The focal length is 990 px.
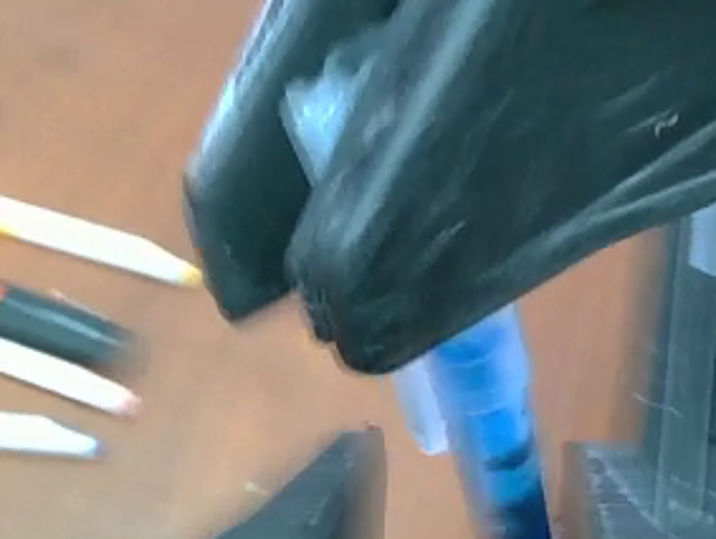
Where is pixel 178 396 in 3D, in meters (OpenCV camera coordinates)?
(-0.084, 0.061, 0.492)

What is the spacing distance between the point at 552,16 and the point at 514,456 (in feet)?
0.179

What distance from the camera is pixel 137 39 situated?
26.44 inches

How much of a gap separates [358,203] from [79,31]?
62.9cm

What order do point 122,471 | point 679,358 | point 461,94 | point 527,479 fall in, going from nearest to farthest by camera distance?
point 461,94 → point 527,479 → point 122,471 → point 679,358

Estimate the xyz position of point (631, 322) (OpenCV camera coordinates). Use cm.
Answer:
(16.1, 3.1, 56.5)

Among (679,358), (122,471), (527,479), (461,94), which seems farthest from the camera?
(679,358)

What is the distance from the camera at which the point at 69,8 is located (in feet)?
2.242

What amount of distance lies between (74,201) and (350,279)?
1.674 ft

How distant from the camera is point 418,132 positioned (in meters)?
0.081

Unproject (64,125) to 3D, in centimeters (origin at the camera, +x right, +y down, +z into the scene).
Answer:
(-16.7, -8.3, 60.7)

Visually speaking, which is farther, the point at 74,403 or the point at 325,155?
the point at 74,403

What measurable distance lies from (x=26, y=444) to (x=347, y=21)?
1.348 ft

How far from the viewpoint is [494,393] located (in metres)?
0.111

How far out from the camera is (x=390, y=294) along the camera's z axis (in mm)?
86

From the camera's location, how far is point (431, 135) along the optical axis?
0.269ft

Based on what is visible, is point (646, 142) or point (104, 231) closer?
point (646, 142)

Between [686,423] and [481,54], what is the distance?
1.582 ft

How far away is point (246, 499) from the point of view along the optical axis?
1.505 ft

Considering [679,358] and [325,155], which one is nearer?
[325,155]

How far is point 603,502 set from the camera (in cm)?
13.1

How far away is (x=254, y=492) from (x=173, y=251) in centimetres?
15.2

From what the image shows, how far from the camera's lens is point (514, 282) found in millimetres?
93
